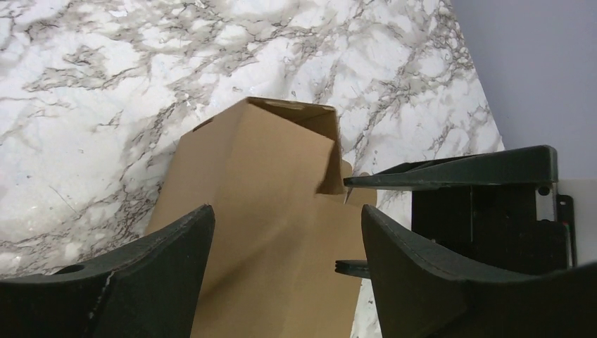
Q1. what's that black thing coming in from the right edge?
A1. it looks like part of a black mechanical gripper or tool.

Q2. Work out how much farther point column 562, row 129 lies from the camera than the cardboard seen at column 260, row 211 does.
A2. About 0.471 metres

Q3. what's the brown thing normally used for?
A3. packing, storing or shipping things

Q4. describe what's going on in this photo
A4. a brown cardboard box with an open flap is sitting on a white and grey marbled surface. dark gripper fingers reach in from the bottom of the picture, and another black gripper-like piece comes in from the right, close to the box's open end. a plain grey area fills the upper right corner.

